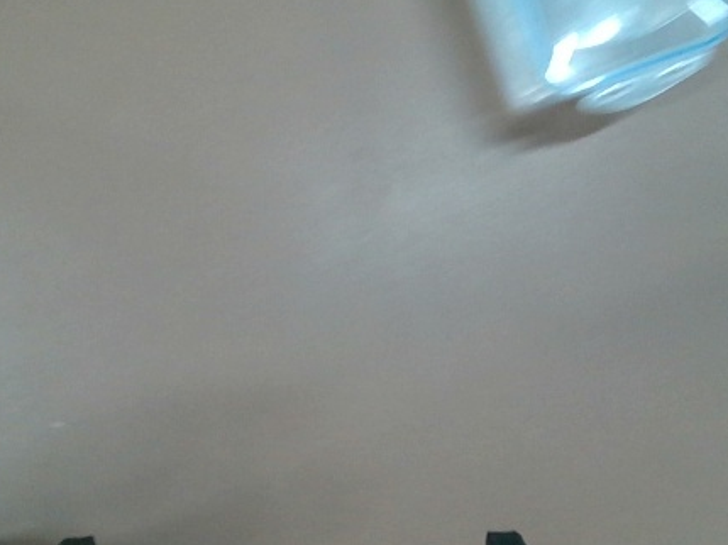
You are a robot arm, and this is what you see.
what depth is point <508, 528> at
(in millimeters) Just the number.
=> 460
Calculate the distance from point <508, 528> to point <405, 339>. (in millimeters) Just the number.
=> 154
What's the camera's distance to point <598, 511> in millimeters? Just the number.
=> 468
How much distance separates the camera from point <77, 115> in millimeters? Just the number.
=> 442
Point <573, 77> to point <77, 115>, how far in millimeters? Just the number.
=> 325
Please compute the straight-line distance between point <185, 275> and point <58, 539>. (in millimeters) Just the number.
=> 200
